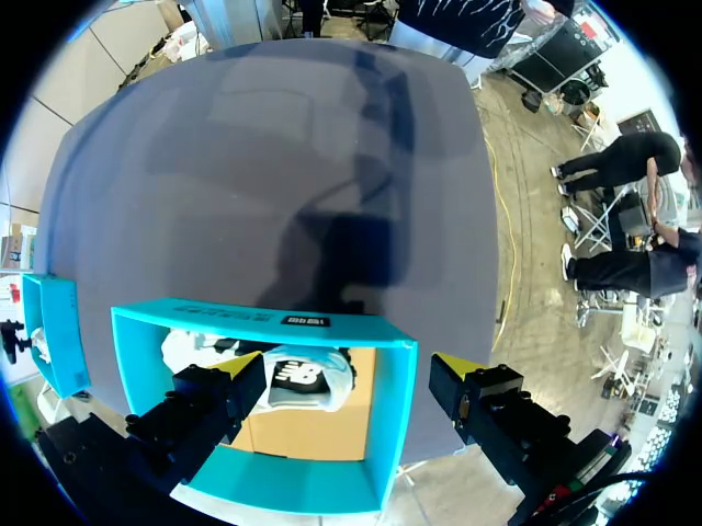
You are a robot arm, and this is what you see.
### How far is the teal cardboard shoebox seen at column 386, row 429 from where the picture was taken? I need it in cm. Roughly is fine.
The distance between the lens and the teal cardboard shoebox seen at column 386, row 429 is 25 cm.

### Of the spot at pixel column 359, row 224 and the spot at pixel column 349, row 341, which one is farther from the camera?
In terms of distance to the camera, between the spot at pixel column 349, row 341 and the spot at pixel column 359, row 224 the larger belongs to the spot at pixel column 359, row 224.

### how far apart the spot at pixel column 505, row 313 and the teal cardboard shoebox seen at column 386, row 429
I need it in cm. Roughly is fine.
The direct distance between the spot at pixel column 505, row 313 and the teal cardboard shoebox seen at column 386, row 429 works out to 137 cm.

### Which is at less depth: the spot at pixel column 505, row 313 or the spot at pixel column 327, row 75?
Of the spot at pixel column 505, row 313 and the spot at pixel column 327, row 75, nearest the camera position is the spot at pixel column 327, row 75.

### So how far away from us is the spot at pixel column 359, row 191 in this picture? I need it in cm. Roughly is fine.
In this image, the depth of the spot at pixel column 359, row 191 is roughly 35 cm.

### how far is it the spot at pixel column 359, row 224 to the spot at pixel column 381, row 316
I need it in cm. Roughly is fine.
A string stretched from the spot at pixel column 359, row 224 to the spot at pixel column 381, row 316 would measure 15 cm.

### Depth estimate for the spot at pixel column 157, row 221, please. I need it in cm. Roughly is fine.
The distance between the camera and the spot at pixel column 157, row 221 comes out to 31 cm.

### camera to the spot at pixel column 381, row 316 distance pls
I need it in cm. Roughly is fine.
The depth of the spot at pixel column 381, row 316 is 35 cm.

